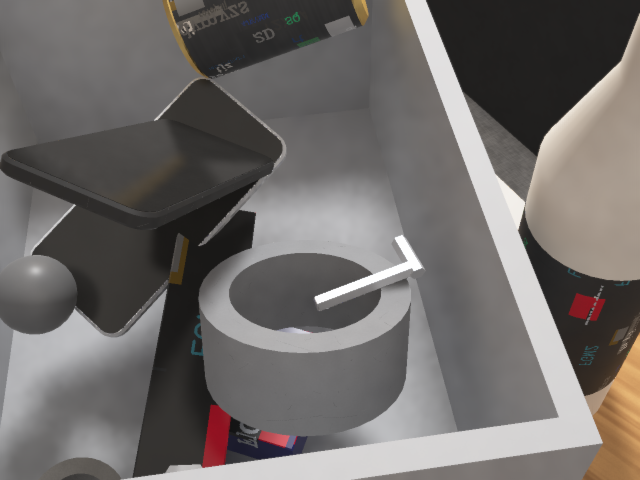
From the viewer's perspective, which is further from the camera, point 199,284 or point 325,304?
point 199,284

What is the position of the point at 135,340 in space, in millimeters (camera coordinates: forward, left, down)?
(512, 122, 67)

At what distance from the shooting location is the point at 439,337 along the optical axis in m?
0.48

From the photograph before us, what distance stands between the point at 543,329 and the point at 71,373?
0.32m

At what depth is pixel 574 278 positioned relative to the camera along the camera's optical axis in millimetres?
360

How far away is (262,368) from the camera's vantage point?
34.8 cm

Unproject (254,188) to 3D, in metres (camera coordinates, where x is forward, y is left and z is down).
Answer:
(0.468, 0.040, -0.031)

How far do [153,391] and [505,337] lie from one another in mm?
188

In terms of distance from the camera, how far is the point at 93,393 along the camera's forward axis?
488 mm

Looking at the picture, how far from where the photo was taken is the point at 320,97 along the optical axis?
25.17 inches

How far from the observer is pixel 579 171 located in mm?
328

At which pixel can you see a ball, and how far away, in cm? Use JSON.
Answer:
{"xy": [36, 294], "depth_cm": 41.6}

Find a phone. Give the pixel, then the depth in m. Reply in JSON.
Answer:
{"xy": [138, 171], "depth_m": 0.361}

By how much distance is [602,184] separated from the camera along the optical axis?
0.32 meters

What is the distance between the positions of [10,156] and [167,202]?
68 millimetres

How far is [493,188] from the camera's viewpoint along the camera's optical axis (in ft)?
1.19

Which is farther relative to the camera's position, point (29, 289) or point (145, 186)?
point (29, 289)

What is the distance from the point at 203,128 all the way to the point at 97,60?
0.523ft

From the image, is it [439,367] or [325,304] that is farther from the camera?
[439,367]
